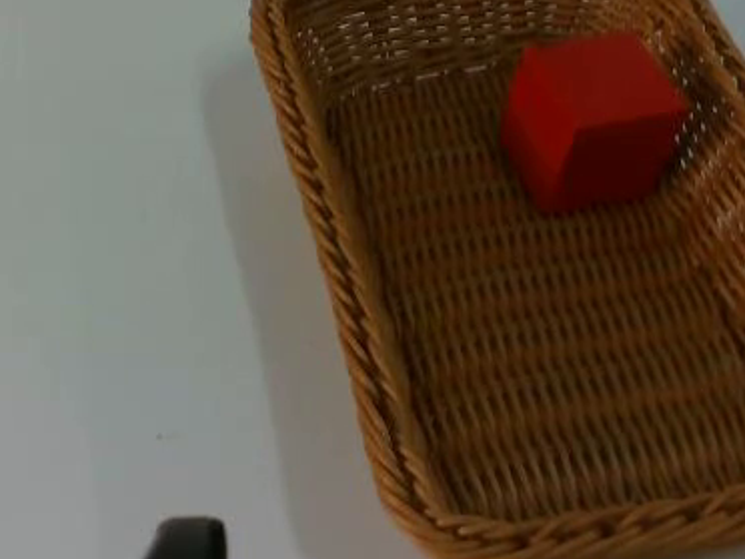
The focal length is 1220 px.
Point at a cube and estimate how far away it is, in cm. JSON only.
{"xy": [591, 121], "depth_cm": 46.8}
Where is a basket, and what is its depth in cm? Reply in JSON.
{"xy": [317, 181], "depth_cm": 45.7}
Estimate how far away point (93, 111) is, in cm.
58.3
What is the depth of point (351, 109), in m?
0.555
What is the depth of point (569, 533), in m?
0.360
